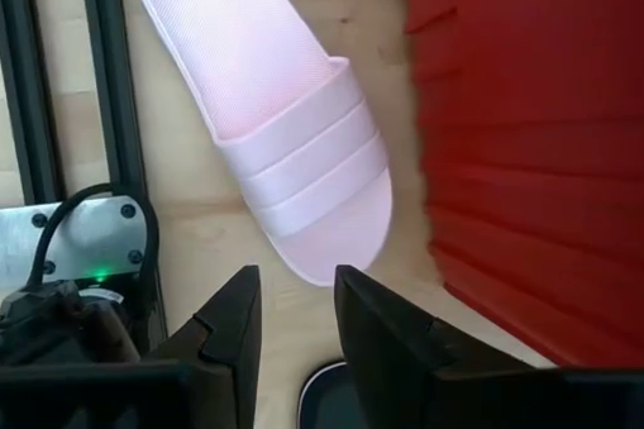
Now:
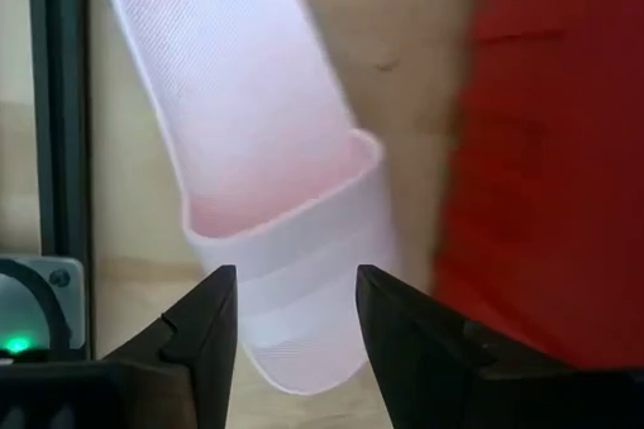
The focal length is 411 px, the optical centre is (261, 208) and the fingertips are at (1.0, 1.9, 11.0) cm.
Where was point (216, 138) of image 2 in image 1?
[222, 69]
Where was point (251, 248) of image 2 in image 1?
[262, 140]
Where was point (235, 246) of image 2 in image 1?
[250, 140]
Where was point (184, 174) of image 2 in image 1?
[203, 99]
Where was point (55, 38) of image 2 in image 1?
[105, 34]
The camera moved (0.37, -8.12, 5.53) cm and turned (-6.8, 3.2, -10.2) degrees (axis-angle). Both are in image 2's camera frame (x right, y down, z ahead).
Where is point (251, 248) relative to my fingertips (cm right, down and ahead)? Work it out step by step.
Match in image 1: (262, 140)
Lens distortion: small
With the camera's turn undone = (262, 140) rotated by (6.8, -3.2, 10.2) degrees = (256, 88)
Parallax in y = 88 - 248 = -160 px
Pixels from centre = 88 - 208 = -120 px
Depth = (focal length * move down - pixels from centre * move ahead) / parallax = (411 * (-8.12) - (-120) * 5.53) / (-160) = (-3337.32 - (-663.6)) / (-160) = -2673.72 / (-160) = 16.7 cm
Right of the camera = (x - centre x) * depth / focal length = (251 - 261) * 16.7 / 411 = -0.4 cm
Down from the camera = (y - centre y) * depth / focal length = (248 - 208) * 16.7 / 411 = 1.6 cm
From the fingertips = (right, down, depth) - fingertips = (-0.4, 1.6, 16.7) - (1.0, 1.9, 11.0) = (-1.4, -0.3, 5.7) cm
If I closed now, would that point be between the fingertips? no
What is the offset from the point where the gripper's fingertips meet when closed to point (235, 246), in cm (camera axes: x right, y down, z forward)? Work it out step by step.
Match in image 1: (250, 140)
Lens distortion: small
With the camera's turn undone = (250, 140) rotated by (6.8, -3.2, 10.2) degrees = (243, 86)
Parallax in y = 86 - 246 = -160 px
Pixels from centre = 86 - 208 = -122 px
Depth = (focal length * move down - pixels from centre * move ahead) / parallax = (411 * (-8.12) - (-122) * 5.53) / (-160) = (-3337.32 - (-674.66)) / (-160) = -2662.66 / (-160) = 16.6 cm
Right of the camera = (x - centre x) * depth / focal length = (235 - 261) * 16.6 / 411 = -1.1 cm
Down from the camera = (y - centre y) * depth / focal length = (246 - 208) * 16.6 / 411 = 1.5 cm
From the fingertips = (right, down, depth) - fingertips = (-1.1, 1.5, 16.6) - (1.0, 1.9, 11.0) = (-2.1, -0.4, 5.6) cm
If I closed now, would that point be between the fingertips? no
